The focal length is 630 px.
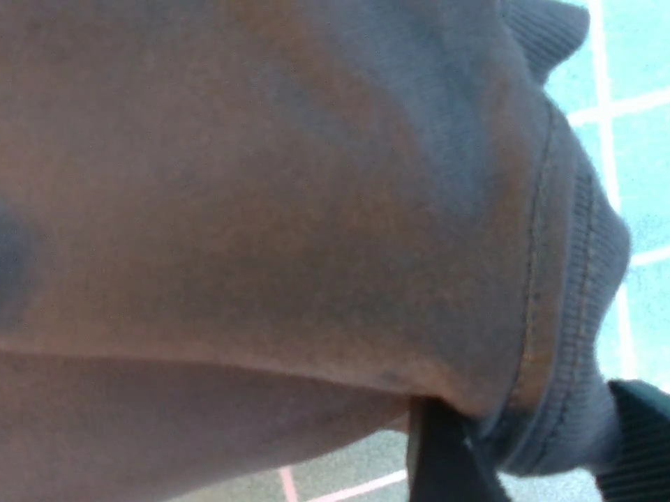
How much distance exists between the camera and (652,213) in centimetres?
17.3

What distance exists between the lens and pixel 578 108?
164 millimetres

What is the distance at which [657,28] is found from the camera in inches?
6.32

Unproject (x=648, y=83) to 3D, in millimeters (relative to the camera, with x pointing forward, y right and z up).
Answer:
(163, 78, 42)

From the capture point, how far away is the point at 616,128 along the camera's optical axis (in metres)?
0.165

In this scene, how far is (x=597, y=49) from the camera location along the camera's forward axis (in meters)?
0.160

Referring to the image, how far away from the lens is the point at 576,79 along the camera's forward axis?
161 millimetres

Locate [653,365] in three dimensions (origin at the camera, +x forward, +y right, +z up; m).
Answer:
(0.187, 0.091, -0.033)

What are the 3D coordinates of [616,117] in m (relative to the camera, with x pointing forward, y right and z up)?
(0.164, 0.070, 0.033)

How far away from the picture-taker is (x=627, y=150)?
167mm

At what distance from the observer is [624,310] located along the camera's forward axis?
0.179m

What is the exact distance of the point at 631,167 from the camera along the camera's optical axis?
0.552ft
